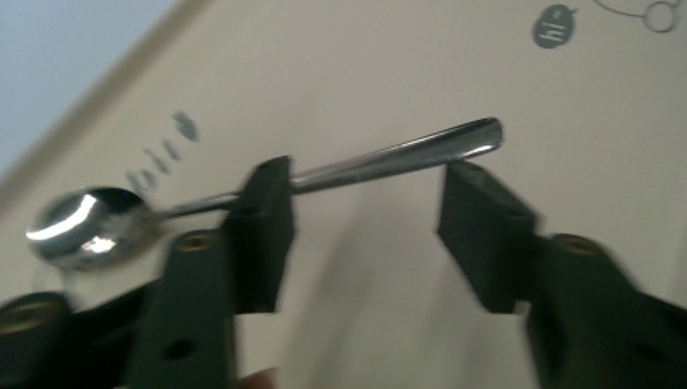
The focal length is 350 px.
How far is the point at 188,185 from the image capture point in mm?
159

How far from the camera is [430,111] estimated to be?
0.537ft

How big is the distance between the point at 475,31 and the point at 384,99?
6.4 centimetres

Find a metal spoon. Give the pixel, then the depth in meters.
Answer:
(381, 161), 0.130 meters

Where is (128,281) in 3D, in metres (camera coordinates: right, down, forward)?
(-0.088, 0.036, 0.144)

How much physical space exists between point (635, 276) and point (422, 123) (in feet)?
0.332

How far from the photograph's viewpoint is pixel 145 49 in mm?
185

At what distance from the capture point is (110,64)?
196 mm

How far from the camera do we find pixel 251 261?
0.080 meters

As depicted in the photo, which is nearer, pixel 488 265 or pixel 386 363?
pixel 488 265

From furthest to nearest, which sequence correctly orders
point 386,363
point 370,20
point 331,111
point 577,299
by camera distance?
1. point 370,20
2. point 331,111
3. point 386,363
4. point 577,299

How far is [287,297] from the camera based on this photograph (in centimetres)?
13.6

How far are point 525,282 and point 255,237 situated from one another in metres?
0.061

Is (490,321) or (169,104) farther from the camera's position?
(169,104)

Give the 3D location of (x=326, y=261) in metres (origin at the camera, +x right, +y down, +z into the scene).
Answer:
(-0.007, 0.027, 0.140)

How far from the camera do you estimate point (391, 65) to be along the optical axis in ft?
0.579

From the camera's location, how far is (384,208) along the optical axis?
5.78 inches

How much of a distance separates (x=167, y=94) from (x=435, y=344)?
172mm
